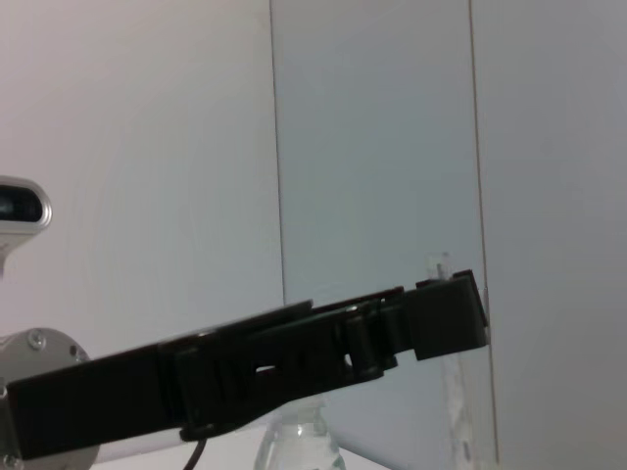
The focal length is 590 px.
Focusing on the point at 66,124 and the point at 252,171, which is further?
the point at 252,171

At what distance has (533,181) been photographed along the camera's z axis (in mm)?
499

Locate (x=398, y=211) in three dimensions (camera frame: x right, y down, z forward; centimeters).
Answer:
(8.5, -2.8, 64.6)

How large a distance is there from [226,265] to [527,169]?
0.46 meters

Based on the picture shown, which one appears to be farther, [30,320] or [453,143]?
[30,320]

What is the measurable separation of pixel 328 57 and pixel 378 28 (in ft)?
0.33

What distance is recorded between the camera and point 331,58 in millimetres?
742

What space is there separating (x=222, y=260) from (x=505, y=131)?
446mm

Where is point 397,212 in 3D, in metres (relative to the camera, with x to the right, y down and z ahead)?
(0.084, -0.026, 0.648)

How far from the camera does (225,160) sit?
83.1cm

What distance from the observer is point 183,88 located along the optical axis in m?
0.80

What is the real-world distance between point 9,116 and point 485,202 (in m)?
0.54

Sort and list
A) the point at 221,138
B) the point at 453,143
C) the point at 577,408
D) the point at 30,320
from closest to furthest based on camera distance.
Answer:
the point at 577,408
the point at 453,143
the point at 30,320
the point at 221,138

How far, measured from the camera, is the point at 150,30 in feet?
2.57

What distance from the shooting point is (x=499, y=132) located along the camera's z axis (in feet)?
1.73

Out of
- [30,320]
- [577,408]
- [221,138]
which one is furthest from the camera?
[221,138]

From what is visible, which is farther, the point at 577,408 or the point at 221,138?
the point at 221,138

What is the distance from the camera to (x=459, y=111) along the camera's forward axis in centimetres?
56.5

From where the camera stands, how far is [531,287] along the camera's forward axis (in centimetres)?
50.5

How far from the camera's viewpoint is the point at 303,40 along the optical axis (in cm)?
79.7

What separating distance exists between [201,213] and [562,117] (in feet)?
1.62

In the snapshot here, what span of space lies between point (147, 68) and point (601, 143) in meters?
0.57

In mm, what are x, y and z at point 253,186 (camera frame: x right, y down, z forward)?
(-96, -72, 852)
